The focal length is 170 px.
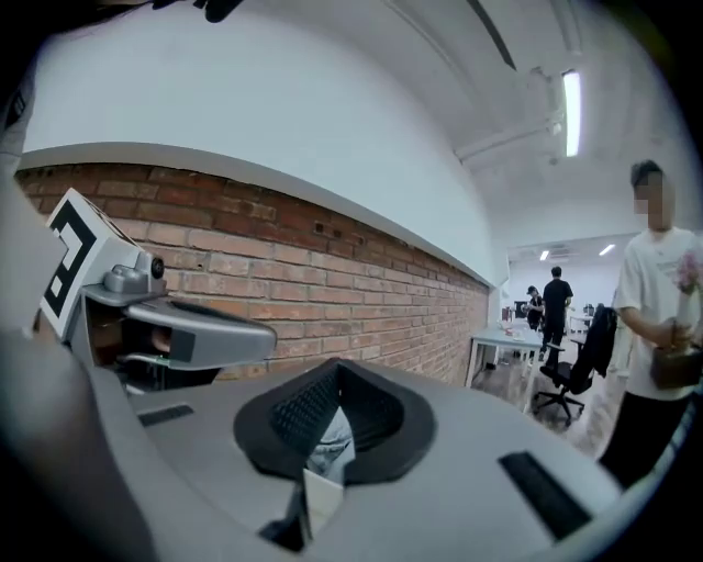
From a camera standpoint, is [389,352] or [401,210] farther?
[389,352]

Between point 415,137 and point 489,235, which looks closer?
point 415,137

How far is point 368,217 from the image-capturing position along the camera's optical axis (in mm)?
572

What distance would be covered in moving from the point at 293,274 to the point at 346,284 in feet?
0.652

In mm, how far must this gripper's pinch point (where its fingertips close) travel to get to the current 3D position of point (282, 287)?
411

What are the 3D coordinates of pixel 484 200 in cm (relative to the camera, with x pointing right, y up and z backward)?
(242.0, 140.9, -223.9)

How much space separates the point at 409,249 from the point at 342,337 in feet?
1.906

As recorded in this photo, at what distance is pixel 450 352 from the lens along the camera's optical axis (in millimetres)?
1179

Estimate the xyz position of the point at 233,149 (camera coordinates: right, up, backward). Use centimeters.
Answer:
(-25.8, 29.9, -27.5)

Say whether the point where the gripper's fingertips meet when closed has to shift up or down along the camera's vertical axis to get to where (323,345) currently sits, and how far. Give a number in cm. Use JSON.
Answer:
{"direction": "down", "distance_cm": 16.6}

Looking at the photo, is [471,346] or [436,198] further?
[471,346]

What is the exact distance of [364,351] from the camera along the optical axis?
64.0 cm

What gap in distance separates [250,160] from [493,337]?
2368 millimetres

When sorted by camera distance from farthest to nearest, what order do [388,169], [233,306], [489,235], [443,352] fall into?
1. [489,235]
2. [443,352]
3. [388,169]
4. [233,306]

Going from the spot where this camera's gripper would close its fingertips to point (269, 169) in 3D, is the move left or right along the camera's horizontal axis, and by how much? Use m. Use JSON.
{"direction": "left", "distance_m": 0.178}

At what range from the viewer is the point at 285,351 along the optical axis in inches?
18.20

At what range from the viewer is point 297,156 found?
0.368 meters

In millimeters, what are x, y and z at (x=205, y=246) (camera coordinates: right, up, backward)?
(-365, 89, -351)

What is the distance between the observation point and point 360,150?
506 mm

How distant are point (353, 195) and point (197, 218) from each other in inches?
17.55

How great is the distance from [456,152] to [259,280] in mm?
2318

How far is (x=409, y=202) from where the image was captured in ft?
2.154

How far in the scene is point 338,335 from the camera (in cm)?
57.6

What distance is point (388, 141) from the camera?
0.616m

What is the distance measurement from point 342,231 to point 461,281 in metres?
1.344

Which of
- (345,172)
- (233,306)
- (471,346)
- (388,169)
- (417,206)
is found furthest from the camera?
(471,346)

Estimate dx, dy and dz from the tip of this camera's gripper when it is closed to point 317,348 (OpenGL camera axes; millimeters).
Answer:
(-88, -174, -420)
